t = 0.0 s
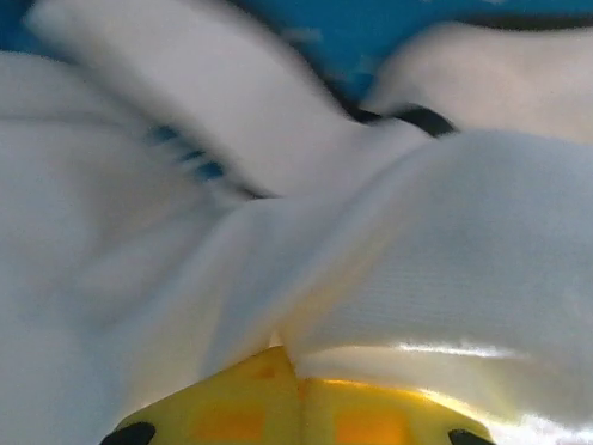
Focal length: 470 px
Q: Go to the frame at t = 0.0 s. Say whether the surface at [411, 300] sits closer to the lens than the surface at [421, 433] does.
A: No.
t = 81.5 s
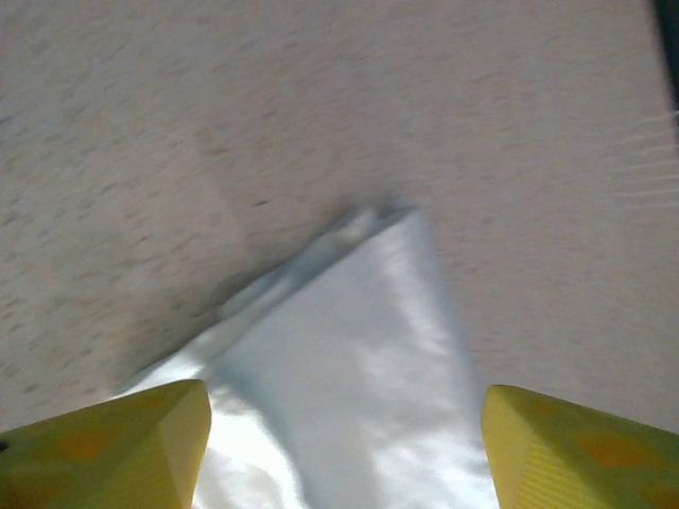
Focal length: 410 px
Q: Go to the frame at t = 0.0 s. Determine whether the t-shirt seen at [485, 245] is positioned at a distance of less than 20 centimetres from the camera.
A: Yes.
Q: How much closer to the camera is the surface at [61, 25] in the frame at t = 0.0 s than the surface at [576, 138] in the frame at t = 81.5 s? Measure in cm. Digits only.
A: 20
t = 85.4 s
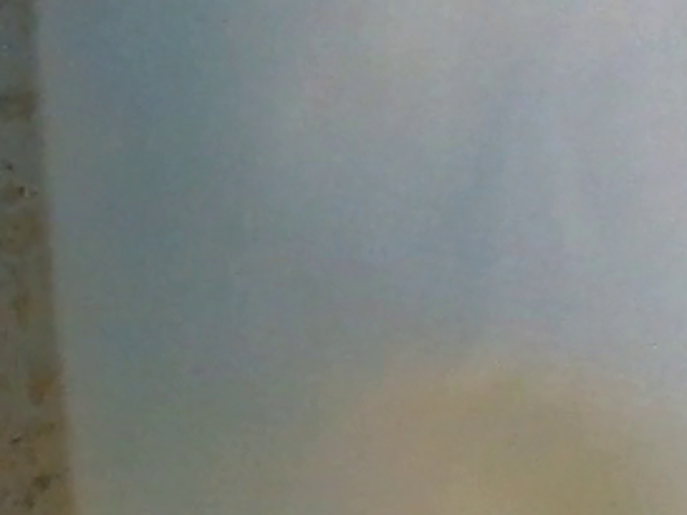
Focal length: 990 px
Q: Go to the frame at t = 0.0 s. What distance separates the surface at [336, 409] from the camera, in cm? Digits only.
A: 7
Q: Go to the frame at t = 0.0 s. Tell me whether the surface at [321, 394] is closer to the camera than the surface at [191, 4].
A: Yes.
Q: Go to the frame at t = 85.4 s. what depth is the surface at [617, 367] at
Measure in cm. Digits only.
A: 10
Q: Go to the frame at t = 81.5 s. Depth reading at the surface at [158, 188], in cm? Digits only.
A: 19
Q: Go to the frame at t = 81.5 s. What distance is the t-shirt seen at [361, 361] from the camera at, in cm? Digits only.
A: 24
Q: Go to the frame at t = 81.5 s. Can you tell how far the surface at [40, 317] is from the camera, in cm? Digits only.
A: 17
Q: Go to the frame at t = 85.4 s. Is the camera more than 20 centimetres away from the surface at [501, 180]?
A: No.
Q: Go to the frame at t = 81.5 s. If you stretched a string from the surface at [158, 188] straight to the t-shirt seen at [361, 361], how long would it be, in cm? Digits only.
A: 14
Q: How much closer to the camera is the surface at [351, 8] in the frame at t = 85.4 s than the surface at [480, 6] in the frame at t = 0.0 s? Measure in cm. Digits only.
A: 10
